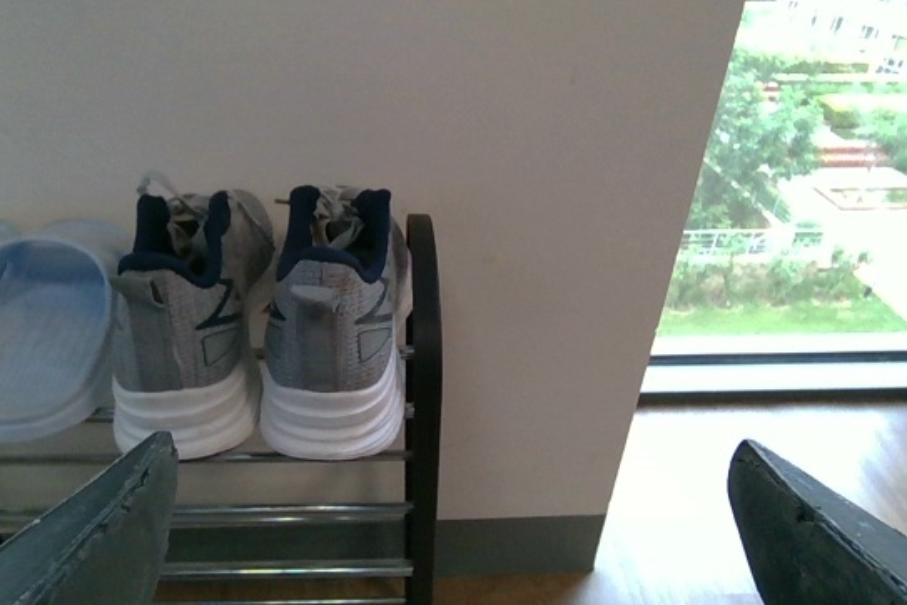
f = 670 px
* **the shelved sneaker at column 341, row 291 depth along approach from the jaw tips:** 8.7 in.
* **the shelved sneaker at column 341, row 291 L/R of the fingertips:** Left.
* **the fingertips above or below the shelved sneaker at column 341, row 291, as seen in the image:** Below.
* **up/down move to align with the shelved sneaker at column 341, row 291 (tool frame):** Down: 3.6 in.
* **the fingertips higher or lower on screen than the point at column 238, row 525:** Higher.
